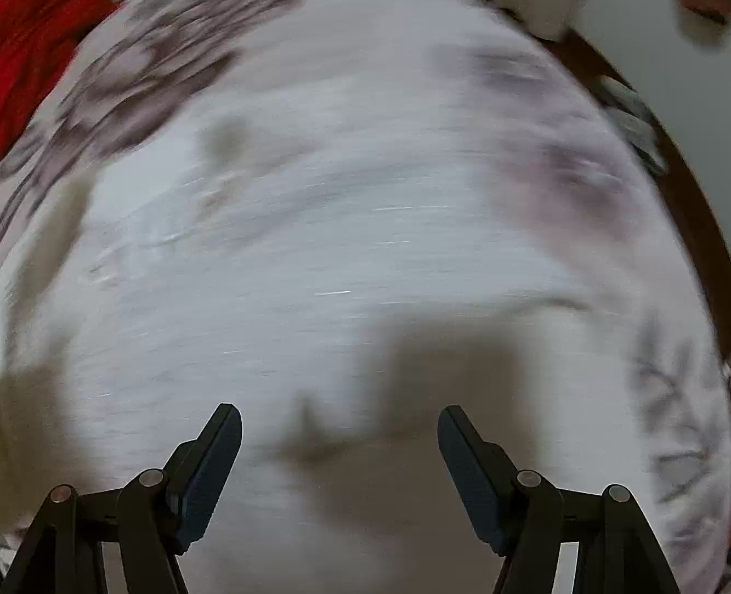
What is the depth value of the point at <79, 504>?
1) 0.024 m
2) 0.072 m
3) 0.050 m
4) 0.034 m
3)
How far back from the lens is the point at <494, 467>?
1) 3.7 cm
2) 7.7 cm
2)
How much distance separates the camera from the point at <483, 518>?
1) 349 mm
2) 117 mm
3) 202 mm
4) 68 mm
4)
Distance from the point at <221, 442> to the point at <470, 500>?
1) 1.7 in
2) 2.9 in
2)
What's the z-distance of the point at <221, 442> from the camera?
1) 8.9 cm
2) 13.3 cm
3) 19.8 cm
1)
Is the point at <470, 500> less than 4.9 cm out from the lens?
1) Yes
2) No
2)
